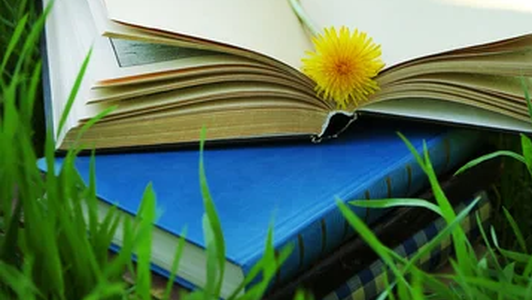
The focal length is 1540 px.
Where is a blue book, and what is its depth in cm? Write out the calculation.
Location: (268, 193)
Edges: (42, 169), (471, 154)
Apparent span = sqrt((471 - 42)**2 + (169 - 154)**2) = 429 px
Physical span ~ 19.4 cm
Depth = focal length * physical span / apparent span = 1540 * 19.4 / 429 = 69.6 cm
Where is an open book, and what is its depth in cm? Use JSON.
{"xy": [255, 44], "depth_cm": 72.2}
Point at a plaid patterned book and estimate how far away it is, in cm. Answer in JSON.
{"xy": [377, 270], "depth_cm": 71.9}
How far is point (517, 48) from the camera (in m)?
0.73
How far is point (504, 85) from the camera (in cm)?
73.8
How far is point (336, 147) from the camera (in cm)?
72.8
